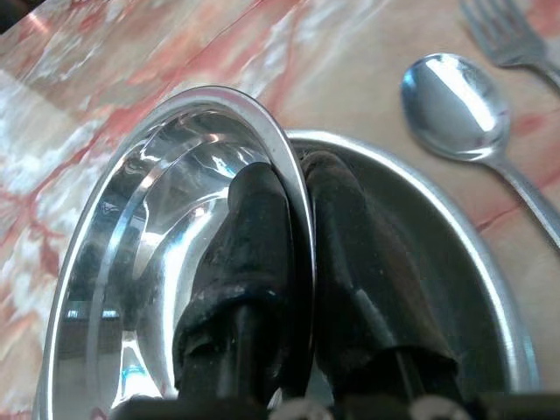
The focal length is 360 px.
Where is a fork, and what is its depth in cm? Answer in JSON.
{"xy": [512, 31], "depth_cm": 16.4}
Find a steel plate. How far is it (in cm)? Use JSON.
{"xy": [455, 254], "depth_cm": 12.2}
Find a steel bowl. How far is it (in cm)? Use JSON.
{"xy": [165, 236], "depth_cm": 16.5}
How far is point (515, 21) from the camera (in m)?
0.167
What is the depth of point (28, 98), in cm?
45.7
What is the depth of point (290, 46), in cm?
24.6
